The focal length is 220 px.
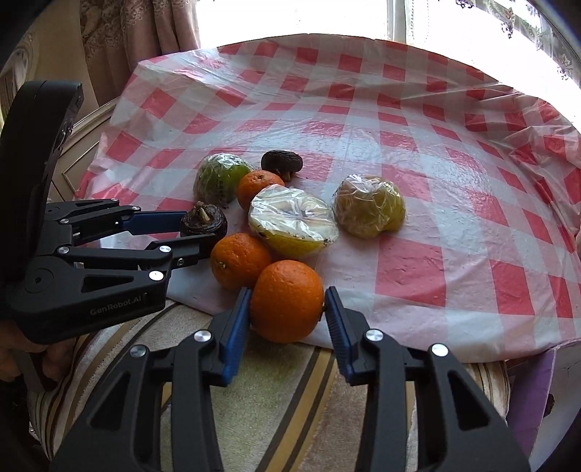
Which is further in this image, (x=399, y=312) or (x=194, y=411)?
(x=399, y=312)

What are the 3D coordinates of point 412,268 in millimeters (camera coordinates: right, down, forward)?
(91, 22, 148)

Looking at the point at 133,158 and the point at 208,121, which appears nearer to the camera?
the point at 133,158

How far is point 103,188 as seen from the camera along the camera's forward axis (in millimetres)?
226

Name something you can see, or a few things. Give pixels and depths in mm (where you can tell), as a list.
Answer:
- gripped orange [287,300]: 100 mm
- water chestnut [203,222]
- half pear [292,220]: 147 mm

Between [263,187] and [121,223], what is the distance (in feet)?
0.378

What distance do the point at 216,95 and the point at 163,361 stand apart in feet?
1.570

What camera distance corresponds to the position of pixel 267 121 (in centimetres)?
34.7

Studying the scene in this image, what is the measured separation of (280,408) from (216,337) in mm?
49

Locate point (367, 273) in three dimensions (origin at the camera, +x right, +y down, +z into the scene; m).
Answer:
(0.055, 0.024, 0.150)

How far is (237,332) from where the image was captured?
84 mm

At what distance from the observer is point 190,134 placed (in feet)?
1.136

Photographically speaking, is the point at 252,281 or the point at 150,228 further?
the point at 150,228

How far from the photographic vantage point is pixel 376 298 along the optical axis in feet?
0.448

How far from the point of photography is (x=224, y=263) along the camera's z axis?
12.8 centimetres

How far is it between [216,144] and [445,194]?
1.027 feet

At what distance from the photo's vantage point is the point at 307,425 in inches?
3.03

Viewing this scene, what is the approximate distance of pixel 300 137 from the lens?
0.953 ft
